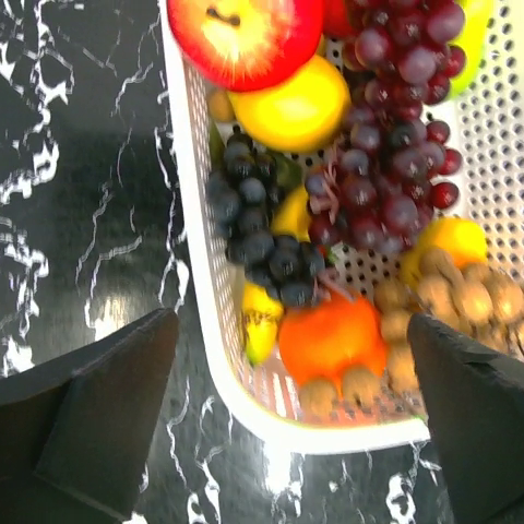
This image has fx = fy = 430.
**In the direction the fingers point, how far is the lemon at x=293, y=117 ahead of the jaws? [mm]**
167 mm.

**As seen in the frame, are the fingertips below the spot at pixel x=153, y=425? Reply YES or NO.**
NO.

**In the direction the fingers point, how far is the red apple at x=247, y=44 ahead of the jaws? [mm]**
132 mm.

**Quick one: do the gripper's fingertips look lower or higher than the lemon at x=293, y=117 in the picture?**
Lower.

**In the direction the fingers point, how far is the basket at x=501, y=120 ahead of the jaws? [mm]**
200 mm.

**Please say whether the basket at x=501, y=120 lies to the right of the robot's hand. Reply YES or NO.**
YES.

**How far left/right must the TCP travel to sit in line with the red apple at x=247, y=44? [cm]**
2.4 cm left.

